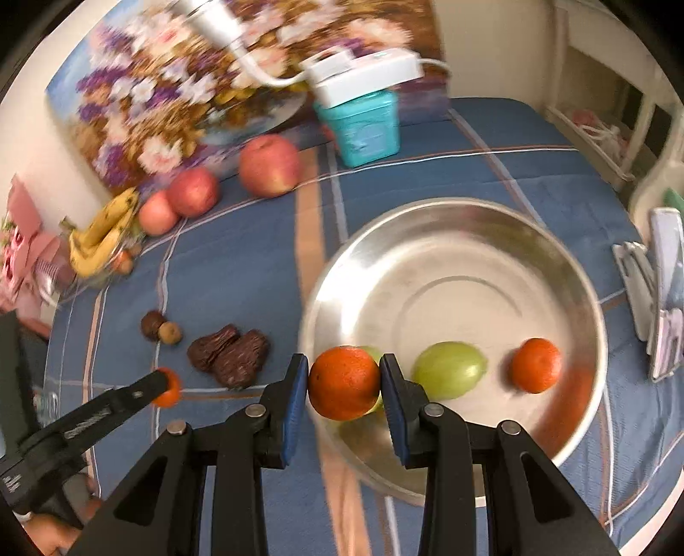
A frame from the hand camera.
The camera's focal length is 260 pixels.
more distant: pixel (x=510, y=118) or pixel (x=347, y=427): Pixel (x=510, y=118)
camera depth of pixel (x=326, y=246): 9.5 inches
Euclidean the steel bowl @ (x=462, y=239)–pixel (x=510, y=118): 11.7 inches
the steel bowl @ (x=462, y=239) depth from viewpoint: 8.3 inches
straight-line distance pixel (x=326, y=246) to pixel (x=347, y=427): 6.2 inches
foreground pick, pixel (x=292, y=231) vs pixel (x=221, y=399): Pixel (x=221, y=399)
